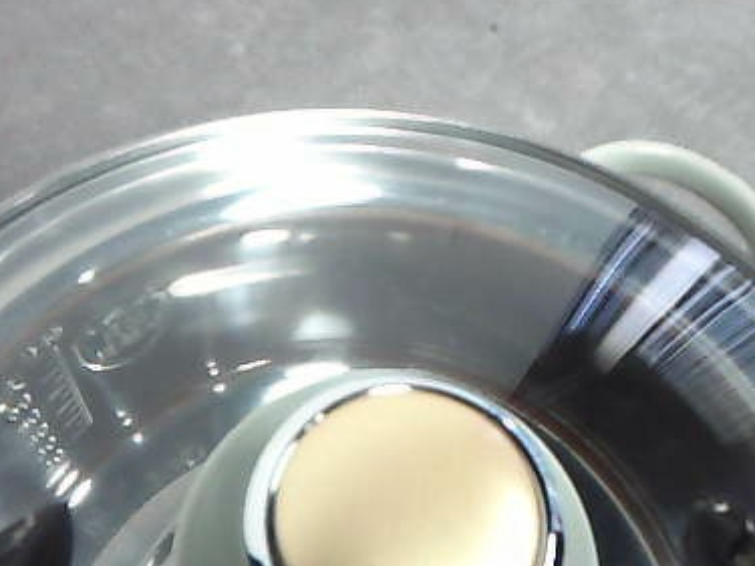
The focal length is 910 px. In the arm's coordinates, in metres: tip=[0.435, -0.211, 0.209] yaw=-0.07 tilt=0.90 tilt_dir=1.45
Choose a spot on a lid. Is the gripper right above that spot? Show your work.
Lid: pixel (222, 266)
Spot straight below the gripper: (382, 528)
Offset right in the picture ≈ -0.036 m
Offset up in the picture ≈ 0.091 m
Picture right, in the arm's axes = (cos(yaw), sin(yaw)) = (cos(-0.07), sin(-0.07)) = (0.998, -0.070)
Picture up, in the arm's axes = (-sin(yaw), cos(yaw)) = (0.070, 0.998)
Move = offset right × picture right + offset up × picture up = -0.036 × (0.998, -0.070) + 0.091 × (0.070, 0.998) = (-0.030, 0.093) m
New position = tip + move = (0.435, -0.211) + (-0.030, 0.093) = (0.405, -0.118) m
Distance to move = √((-0.030)² + 0.093²) = 0.098 m
Lined up (within 0.02 m)? 0.098 ≥ 0.02, so no
